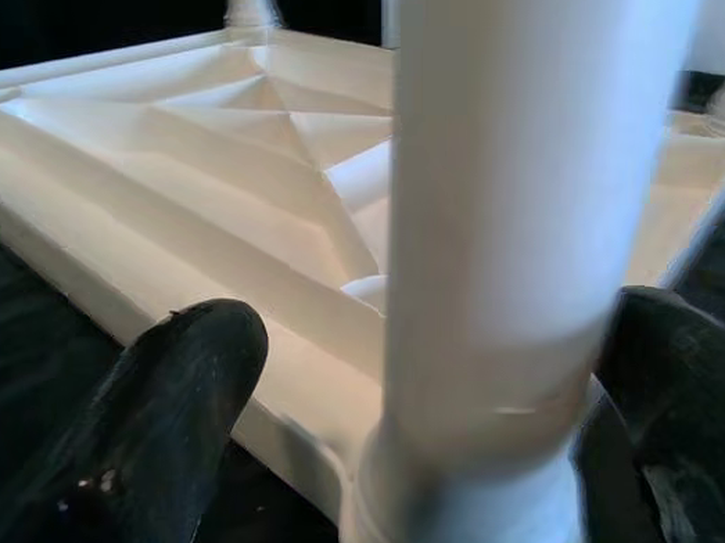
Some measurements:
- What's the camera depth reading for the spot at pixel column 600, row 223? (Unit: centimeters)
- approximately 6.6 cm
- What's the camera depth reading for the spot at pixel column 89, row 194? (Unit: centimeters)
- approximately 22.3 cm
- What's the camera depth reading for the spot at pixel column 545, row 269? (Unit: centimeters)
- approximately 6.6 cm
- What's the camera depth reading for the spot at pixel column 21, row 117? (Unit: centimeters)
- approximately 28.6 cm
- What's the camera depth reading for the spot at pixel column 535, row 459? (Unit: centimeters)
- approximately 8.2 cm
